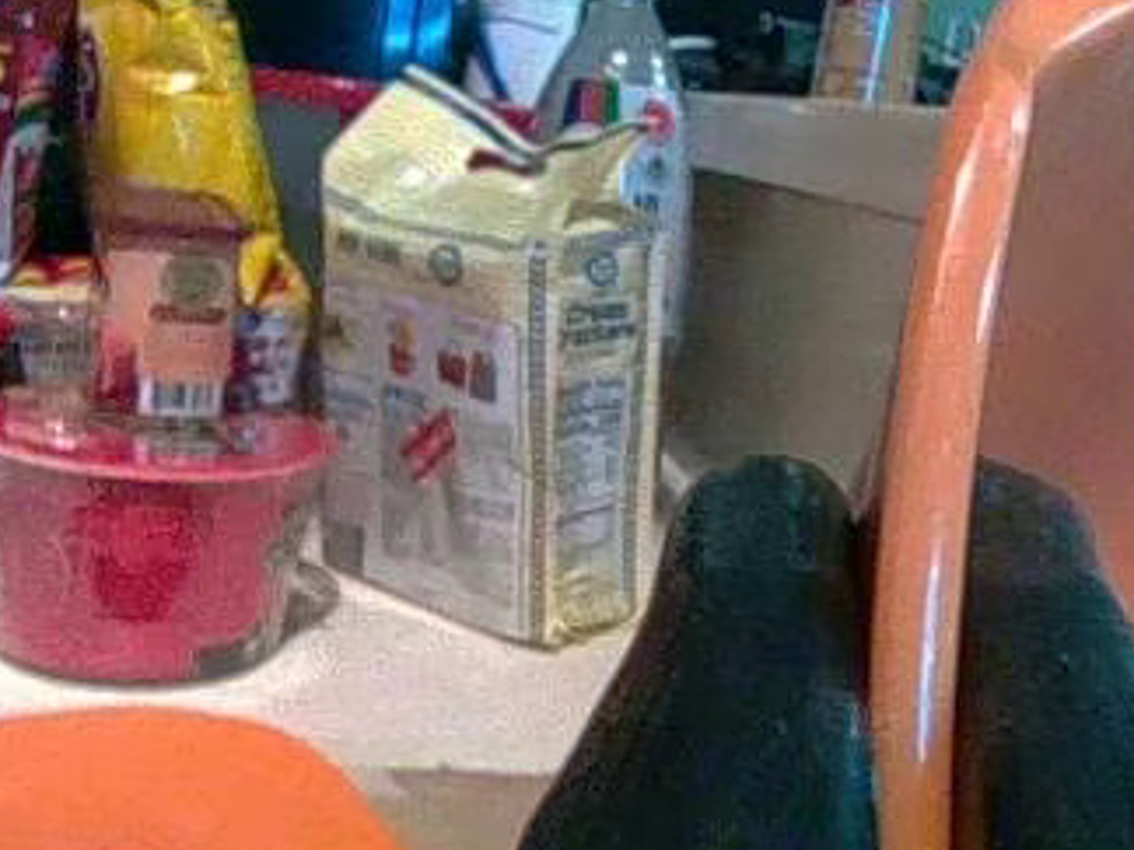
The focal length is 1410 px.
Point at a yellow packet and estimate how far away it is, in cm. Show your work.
Position in the image: (159, 40)
Endpoints: (84, 126), (250, 83)
Size in pixels = √((250 − 84)² + (126 − 83)²) = 171 px
Actual size ≈ 6.8 cm
Depth = focal length × actual size ÷ size in pixels = 1410 × 6.8 ÷ 171 = 56.1 cm
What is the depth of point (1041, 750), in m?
0.063
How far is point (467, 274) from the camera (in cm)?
52.7
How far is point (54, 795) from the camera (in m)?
0.360
